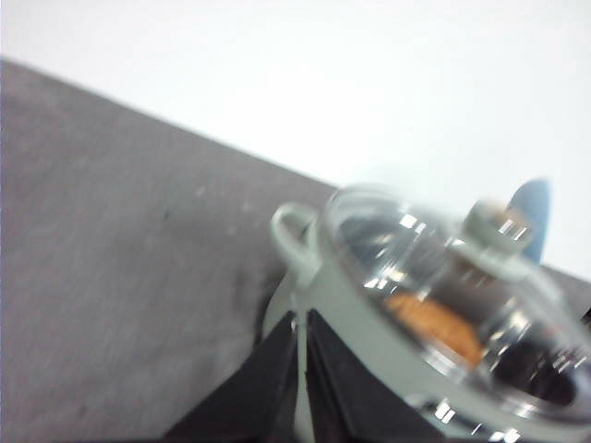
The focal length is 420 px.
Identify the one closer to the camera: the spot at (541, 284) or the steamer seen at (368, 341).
steamer seen at (368, 341)
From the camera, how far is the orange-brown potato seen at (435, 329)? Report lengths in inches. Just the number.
13.1
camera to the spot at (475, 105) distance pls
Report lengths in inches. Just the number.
29.7
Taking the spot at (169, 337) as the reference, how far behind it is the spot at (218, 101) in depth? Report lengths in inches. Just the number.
14.5
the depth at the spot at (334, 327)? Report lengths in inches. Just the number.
10.5
